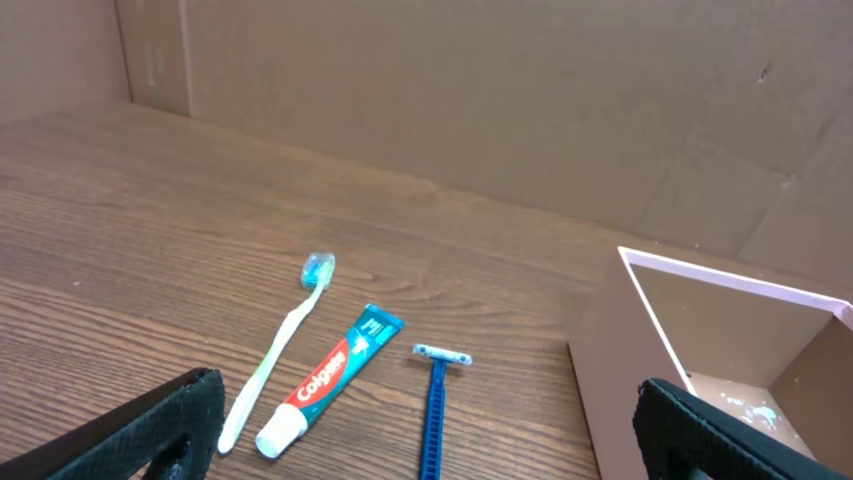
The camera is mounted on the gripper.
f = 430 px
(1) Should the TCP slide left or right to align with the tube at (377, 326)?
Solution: Left.
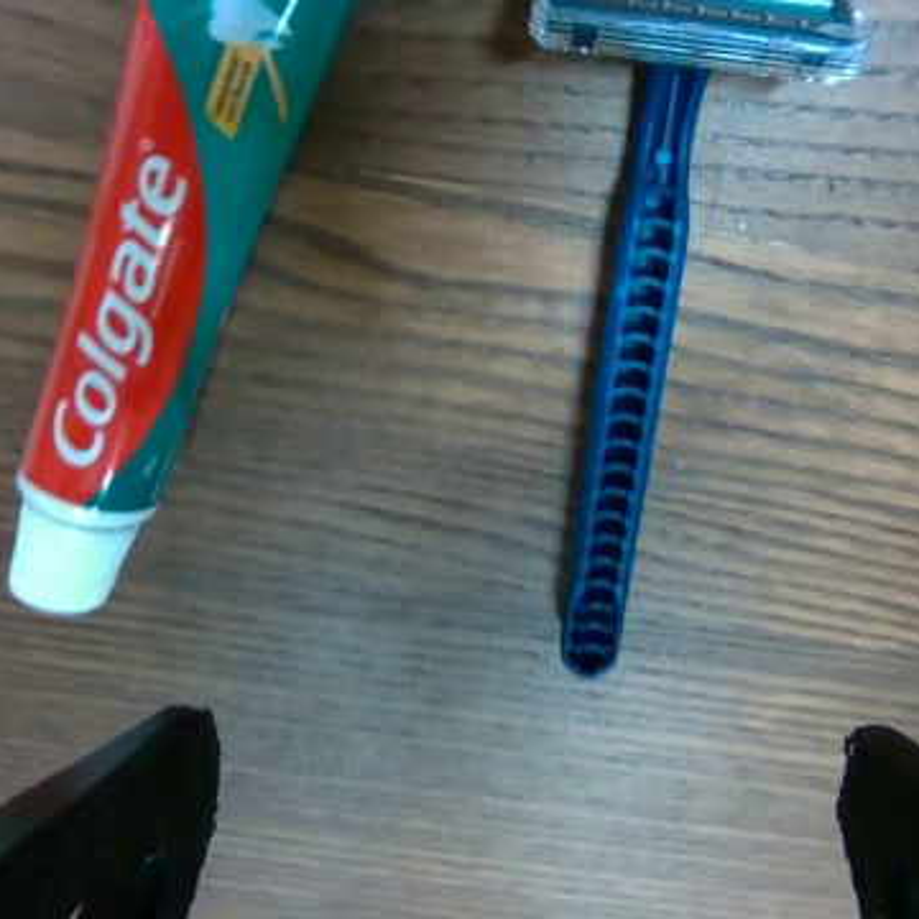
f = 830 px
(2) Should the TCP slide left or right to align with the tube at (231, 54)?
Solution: Left.
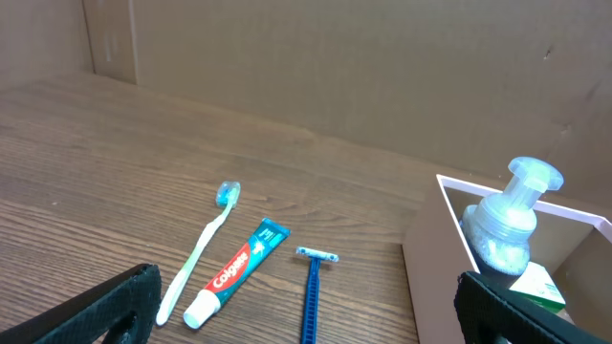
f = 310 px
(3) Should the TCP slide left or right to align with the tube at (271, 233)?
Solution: Left.
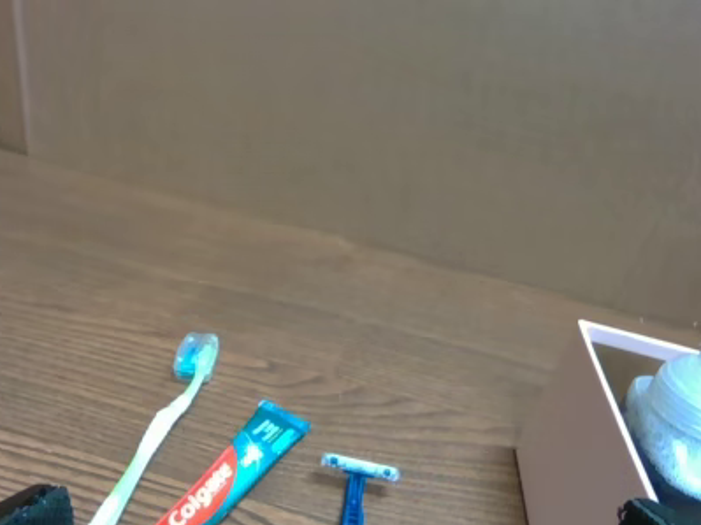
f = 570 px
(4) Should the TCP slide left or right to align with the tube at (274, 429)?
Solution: Left.
